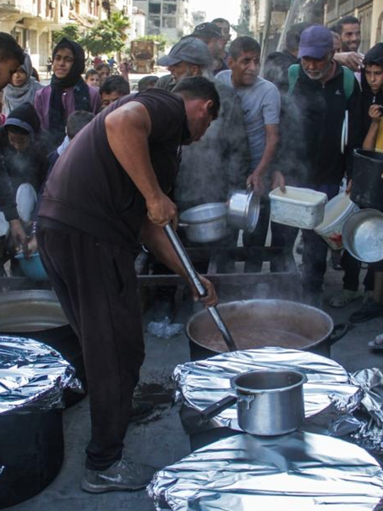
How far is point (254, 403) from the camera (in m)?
2.068
